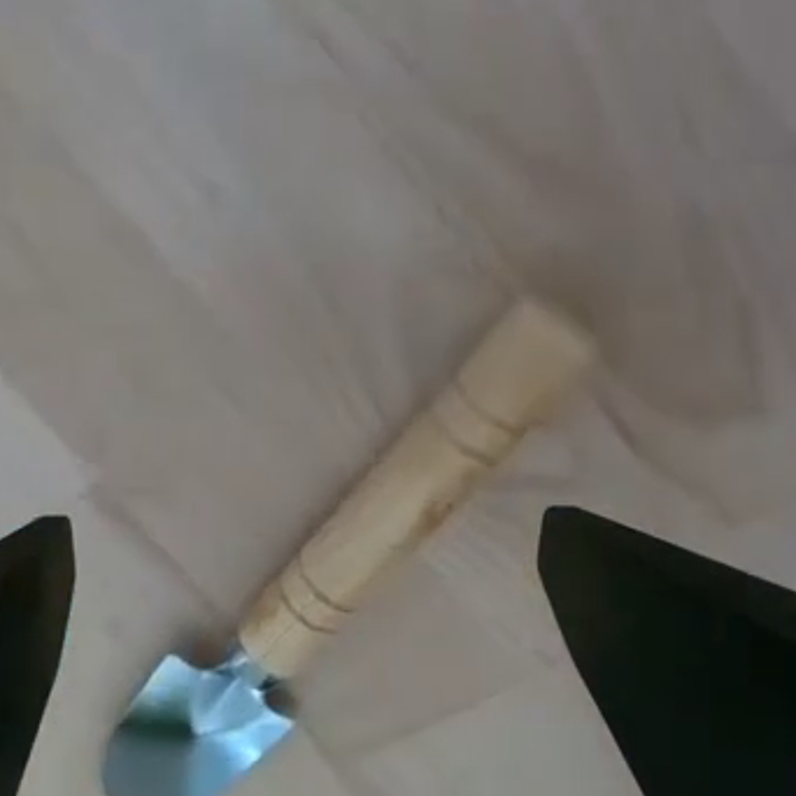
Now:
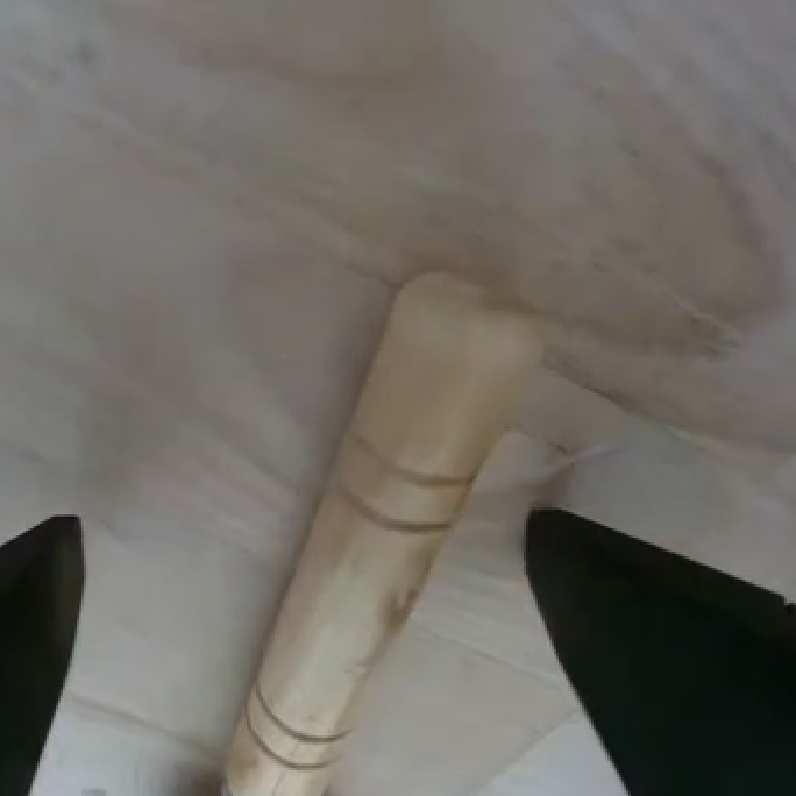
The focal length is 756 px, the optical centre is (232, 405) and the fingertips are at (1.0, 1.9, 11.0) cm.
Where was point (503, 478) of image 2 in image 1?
[533, 468]
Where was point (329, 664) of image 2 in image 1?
[367, 544]
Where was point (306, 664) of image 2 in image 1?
[352, 538]
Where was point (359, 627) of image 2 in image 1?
[403, 519]
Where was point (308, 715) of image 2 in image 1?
[332, 580]
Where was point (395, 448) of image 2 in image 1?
[481, 395]
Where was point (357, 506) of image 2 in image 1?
[438, 426]
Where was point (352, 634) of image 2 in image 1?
[396, 523]
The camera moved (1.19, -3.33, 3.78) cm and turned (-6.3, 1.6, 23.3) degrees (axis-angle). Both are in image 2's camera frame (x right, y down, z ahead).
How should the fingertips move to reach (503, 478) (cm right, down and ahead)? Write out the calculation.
In image 1: (533, 468)
Lens distortion: small
Corrected for the turn = (533, 468) rotated by (6.3, -1.6, -23.3) degrees = (495, 267)
Disparity in y = 267 - 478 = -211 px
Pixels from centre = 267 - 405 = -138 px
Depth = (focal length × move down - pixels from centre × move ahead) / disparity = (756 × (-3.33) - (-138) × 3.78) / (-211) = (-2517.48 - (-521.64)) / (-211) = -1995.84 / (-211) = 9.5 cm
Right of the camera = (x - centre x) × depth / focal length = (503 - 232) × 9.5 / 756 = 3.4 cm
Down from the camera = (y - centre y) × depth / focal length = (478 - 405) × 9.5 / 756 = 0.9 cm
Offset = (right, down, depth) - fingertips = (3.4, 0.9, 9.5) - (1.0, 1.9, 11.0) = (2.4, -1.0, -1.5) cm
Would closing now pinch that exact spot? maybe
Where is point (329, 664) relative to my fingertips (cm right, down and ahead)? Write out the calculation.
In image 1: (367, 544)
Lens distortion: small
Corrected for the turn = (367, 544) rotated by (6.3, -1.6, -23.3) degrees = (371, 402)
Disparity in y = 402 - 664 = -262 px
Pixels from centre = 402 - 405 = -3 px
Depth = (focal length × move down - pixels from centre × move ahead) / disparity = (756 × (-3.33) - (-3) × 3.78) / (-262) = (-2517.48 - (-11.34)) / (-262) = -2506.14 / (-262) = 9.6 cm
Right of the camera = (x - centre x) × depth / focal length = (329 - 232) × 9.6 / 756 = 1.2 cm
Down from the camera = (y - centre y) × depth / focal length = (664 - 405) × 9.6 / 756 = 3.3 cm
Offset = (right, down, depth) - fingertips = (1.2, 3.3, 9.6) - (1.0, 1.9, 11.0) = (0.2, 1.4, -1.4) cm
Would closing now pinch that exact spot? yes
